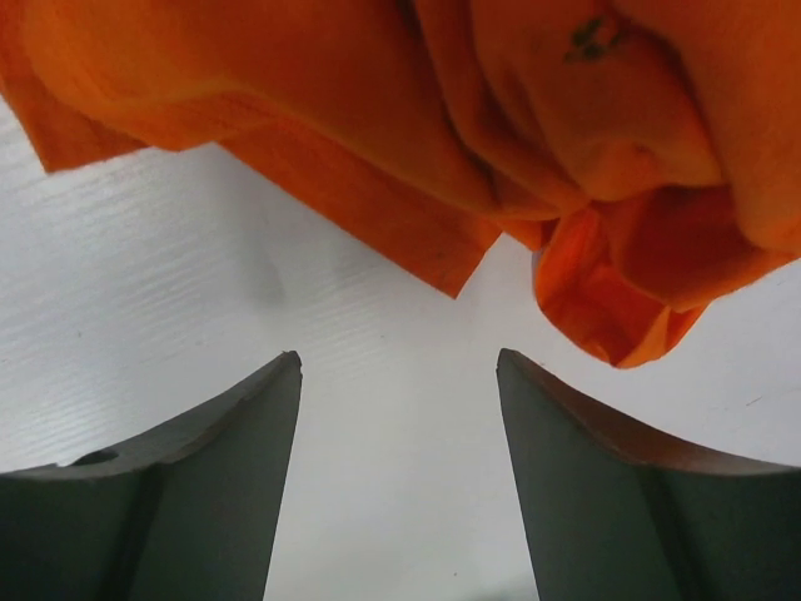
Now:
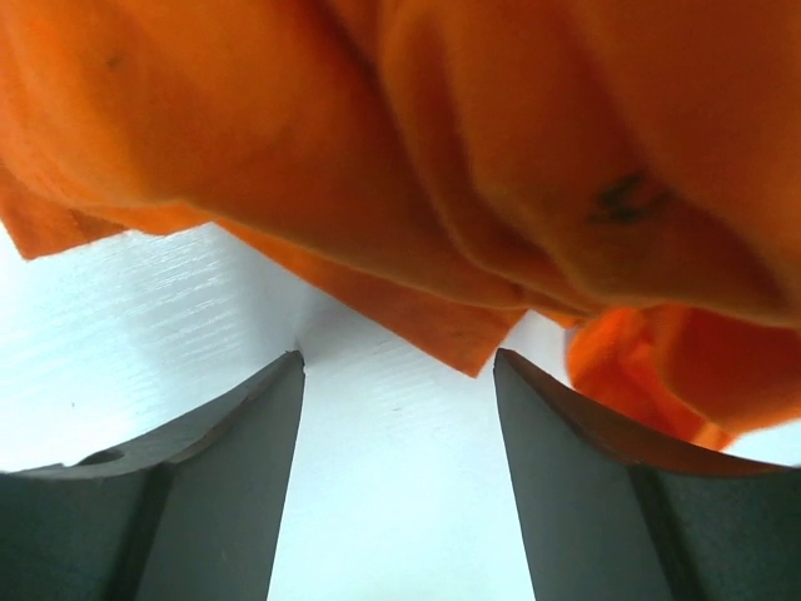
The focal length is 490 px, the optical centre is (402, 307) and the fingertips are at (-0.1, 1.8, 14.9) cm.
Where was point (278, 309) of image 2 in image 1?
[275, 234]
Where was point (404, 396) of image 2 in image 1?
[390, 322]
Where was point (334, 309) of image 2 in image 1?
[328, 232]
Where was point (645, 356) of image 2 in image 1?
[604, 275]
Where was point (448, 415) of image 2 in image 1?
[432, 342]
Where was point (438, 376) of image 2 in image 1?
[423, 299]
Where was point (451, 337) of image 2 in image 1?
[435, 258]
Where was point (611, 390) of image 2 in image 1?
[576, 308]
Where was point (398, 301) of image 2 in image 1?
[386, 223]
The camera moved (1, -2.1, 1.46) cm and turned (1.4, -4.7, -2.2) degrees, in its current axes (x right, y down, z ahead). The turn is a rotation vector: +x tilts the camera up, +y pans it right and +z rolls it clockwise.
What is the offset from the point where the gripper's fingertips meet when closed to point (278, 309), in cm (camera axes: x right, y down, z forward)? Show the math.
Match in image 1: (275, 234)
Lens distortion: small
With the camera's turn undone = (275, 234) rotated by (-1.4, 4.7, 2.2) degrees = (320, 243)
Parallax in y = 243 − 309 = -66 px
Pixels from centre = 243 − 307 = -64 px
Depth = (focal length × move down − pixels from centre × move ahead) / parallax = (490 × (-2.1) − (-64) × 1.46) / (-66) = (-1029 − (-93.44)) / (-66) = -935.56 / (-66) = 14.2 cm
Right of the camera = (x − centre x) × depth / focal length = (278 − 402) × 14.2 / 490 = -3.6 cm
Down from the camera = (y − centre y) × depth / focal length = (309 − 307) × 14.2 / 490 = 0.1 cm
Offset = (right, down, depth) − fingertips = (-3.6, 0.1, 14.2) − (-0.1, 1.8, 14.9) = (-3.5, -1.7, -0.7) cm
Would closing now pinch that exact spot? maybe
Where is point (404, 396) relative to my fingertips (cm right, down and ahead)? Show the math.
Match in image 1: (390, 322)
Lens distortion: small
With the camera's turn undone = (390, 322) rotated by (-1.4, 4.7, 2.2) degrees = (429, 334)
Parallax in y = 334 − 396 = -62 px
Pixels from centre = 334 − 307 = 27 px
Depth = (focal length × move down − pixels from centre × move ahead) / parallax = (490 × (-2.1) − 27 × 1.46) / (-62) = (-1029 − 39.42) / (-62) = -1068.42 / (-62) = 17.2 cm
Right of the camera = (x − centre x) × depth / focal length = (404 − 402) × 17.2 / 490 = 0.1 cm
Down from the camera = (y − centre y) × depth / focal length = (396 − 307) × 17.2 / 490 = 3.1 cm
Offset = (right, down, depth) − fingertips = (0.1, 3.1, 17.2) − (-0.1, 1.8, 14.9) = (0.2, 1.3, 2.3) cm
Would closing now pinch that exact spot? no
